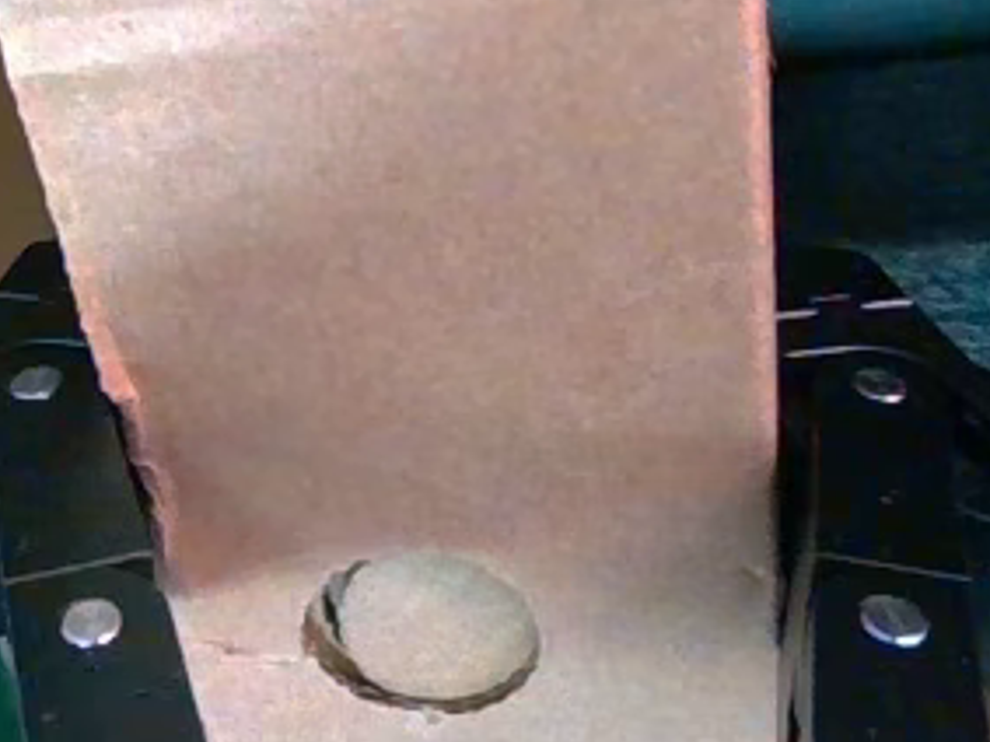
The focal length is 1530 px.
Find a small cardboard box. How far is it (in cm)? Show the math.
Pixel: (390, 1)
Edges: (68, 253), (771, 66)
Size in the image = √((771 − 68)² + (253 − 66)²) = 727 px
True size ≈ 5.6 cm
Distance from the camera = focal length × true size ÷ size in the image = 1530 × 5.6 ÷ 727 = 11.8 cm
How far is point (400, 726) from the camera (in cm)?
14.3
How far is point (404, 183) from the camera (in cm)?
11.7
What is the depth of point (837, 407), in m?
0.126
